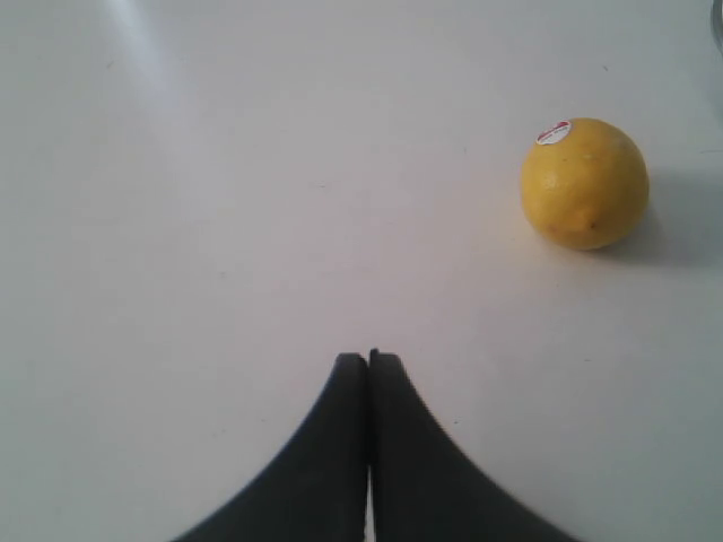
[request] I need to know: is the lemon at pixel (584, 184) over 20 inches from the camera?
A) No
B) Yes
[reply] A)
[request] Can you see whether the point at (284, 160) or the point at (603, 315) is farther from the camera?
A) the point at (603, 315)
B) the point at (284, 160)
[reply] B)
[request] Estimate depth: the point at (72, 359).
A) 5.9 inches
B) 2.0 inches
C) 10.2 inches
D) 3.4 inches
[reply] C)
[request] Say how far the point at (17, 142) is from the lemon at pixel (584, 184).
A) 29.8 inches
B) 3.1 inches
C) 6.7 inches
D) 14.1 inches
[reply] D)
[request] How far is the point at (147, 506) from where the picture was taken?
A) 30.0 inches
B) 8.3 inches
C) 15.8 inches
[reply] B)
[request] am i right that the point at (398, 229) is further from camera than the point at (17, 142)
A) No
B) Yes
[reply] A)
